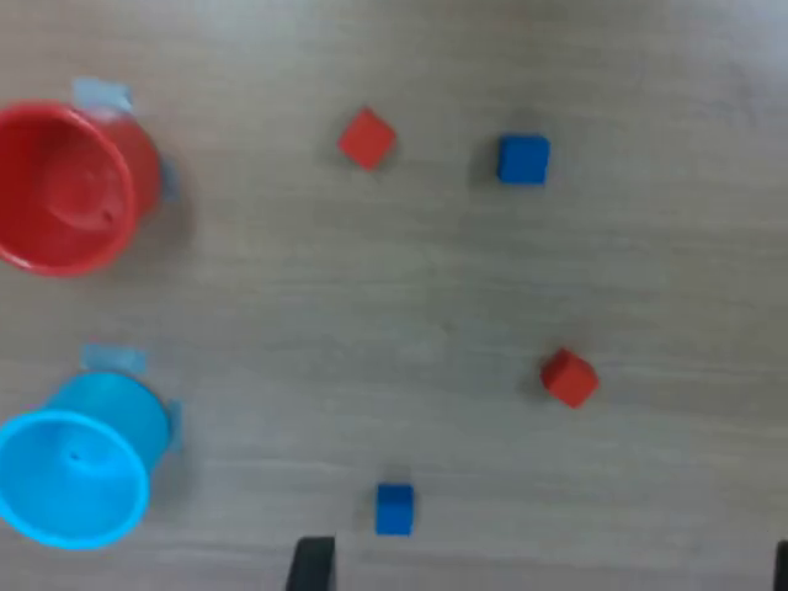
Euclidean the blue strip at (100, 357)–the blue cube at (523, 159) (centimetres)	30.9
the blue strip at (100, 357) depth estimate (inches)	20.2
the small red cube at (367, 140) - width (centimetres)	2.6
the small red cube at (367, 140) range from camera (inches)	17.2
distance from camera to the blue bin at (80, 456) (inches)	21.1
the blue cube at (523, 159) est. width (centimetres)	2.8
